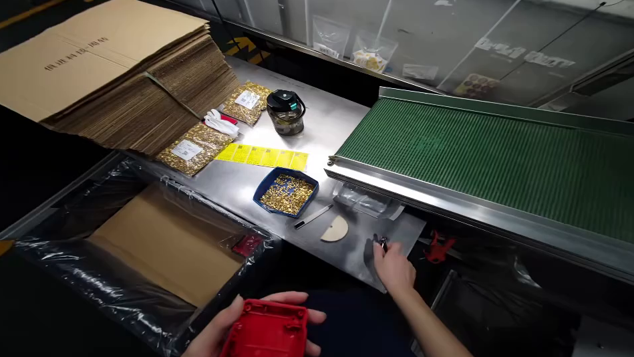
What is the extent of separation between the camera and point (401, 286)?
18.36 inches

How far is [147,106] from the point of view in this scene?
568 millimetres

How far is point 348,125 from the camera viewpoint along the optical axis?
77.3cm

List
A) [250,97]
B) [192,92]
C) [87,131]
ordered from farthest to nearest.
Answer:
1. [250,97]
2. [192,92]
3. [87,131]

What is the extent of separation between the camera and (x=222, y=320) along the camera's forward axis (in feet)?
0.740

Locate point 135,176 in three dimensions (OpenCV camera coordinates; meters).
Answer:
(-0.558, -0.013, 0.650)

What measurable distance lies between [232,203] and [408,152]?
576 mm

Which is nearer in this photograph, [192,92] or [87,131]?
[87,131]

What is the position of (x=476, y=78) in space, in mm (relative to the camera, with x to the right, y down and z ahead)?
(401, -336, 507)

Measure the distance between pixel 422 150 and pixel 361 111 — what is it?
0.371 meters

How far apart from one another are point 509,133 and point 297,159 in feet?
1.938

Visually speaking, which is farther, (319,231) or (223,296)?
(319,231)

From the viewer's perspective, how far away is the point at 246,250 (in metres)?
0.656

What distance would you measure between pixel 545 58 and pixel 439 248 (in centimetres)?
69.0

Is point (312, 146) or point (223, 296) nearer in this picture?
point (223, 296)

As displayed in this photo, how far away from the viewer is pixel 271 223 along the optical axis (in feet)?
2.263

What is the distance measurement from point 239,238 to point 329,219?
0.292 metres

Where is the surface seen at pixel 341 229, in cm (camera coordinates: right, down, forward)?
(7.3, 19.8, 65.1)

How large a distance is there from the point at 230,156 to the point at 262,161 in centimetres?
11.0

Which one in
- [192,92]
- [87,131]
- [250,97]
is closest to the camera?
[87,131]

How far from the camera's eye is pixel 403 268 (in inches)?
19.73

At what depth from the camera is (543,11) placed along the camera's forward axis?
1.079 ft

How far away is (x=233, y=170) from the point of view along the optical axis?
67.6 cm
